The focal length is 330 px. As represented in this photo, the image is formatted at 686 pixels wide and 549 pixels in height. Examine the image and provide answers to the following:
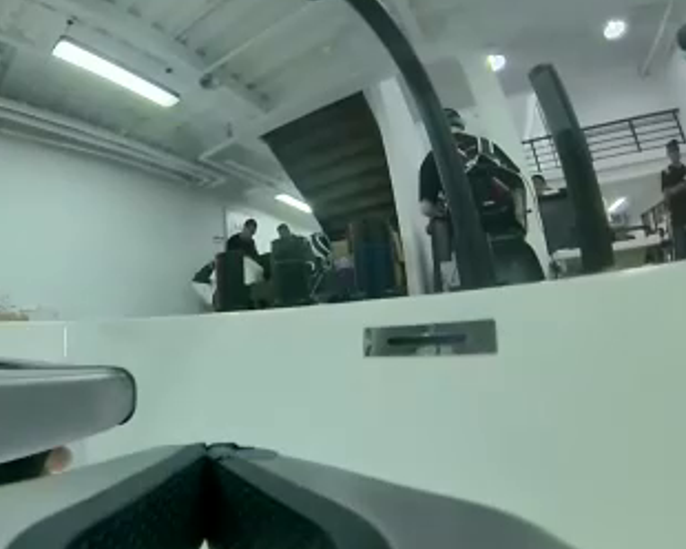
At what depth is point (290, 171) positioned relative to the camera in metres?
4.30

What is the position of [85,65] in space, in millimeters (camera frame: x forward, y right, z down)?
(1732, -1755, -1642)

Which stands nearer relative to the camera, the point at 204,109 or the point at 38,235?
the point at 38,235

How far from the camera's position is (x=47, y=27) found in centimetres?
152.0

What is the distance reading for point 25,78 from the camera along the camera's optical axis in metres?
1.83

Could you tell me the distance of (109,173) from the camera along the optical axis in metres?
3.07

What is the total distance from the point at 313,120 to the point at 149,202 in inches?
87.27

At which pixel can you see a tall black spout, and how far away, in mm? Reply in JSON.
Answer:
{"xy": [417, 74], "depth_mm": 343}

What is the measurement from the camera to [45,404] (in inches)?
3.50

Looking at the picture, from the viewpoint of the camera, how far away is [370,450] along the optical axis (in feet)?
0.99

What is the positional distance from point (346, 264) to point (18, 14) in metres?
3.15

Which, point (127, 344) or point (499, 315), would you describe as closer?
point (499, 315)

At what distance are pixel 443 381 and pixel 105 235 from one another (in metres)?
3.75

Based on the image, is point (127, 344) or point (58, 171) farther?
point (58, 171)

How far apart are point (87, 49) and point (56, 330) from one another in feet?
7.77

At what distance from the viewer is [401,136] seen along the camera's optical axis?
371.0 cm

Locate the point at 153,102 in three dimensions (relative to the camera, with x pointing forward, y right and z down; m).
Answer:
(2.862, -1.823, -1.853)

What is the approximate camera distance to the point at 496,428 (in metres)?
0.27
